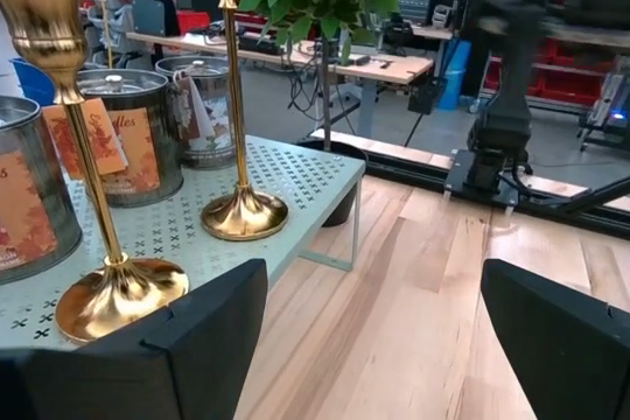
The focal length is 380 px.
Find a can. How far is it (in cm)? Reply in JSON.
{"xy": [22, 225], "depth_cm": 21.4}
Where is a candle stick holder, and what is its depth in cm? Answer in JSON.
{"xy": [116, 295], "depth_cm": 19.7}
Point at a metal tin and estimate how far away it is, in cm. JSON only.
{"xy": [209, 153], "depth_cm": 35.8}
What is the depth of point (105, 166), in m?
0.265
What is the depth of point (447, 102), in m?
3.786
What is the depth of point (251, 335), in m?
0.092
